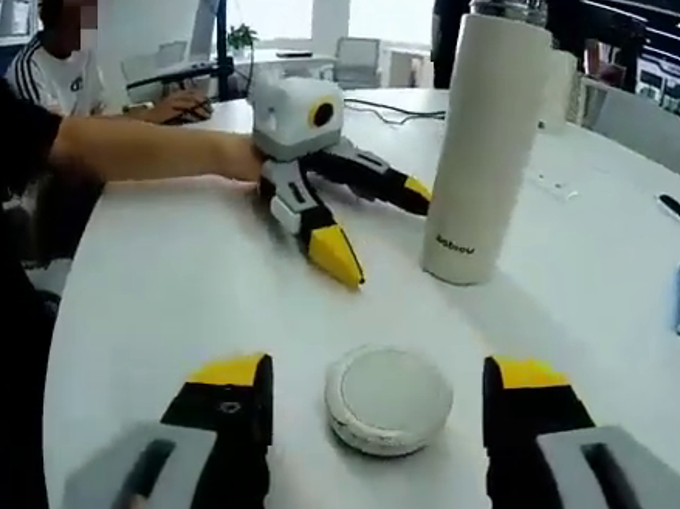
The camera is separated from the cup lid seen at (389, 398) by fourteen centimetres.
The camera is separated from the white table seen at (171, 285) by twenty-four centimetres.
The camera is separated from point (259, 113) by twenty-six centimetres.
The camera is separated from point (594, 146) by fifty-eight centimetres.
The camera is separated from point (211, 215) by thirty-two centimetres.
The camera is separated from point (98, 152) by thirty-one centimetres.
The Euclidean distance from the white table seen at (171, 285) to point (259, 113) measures sixteen centimetres.
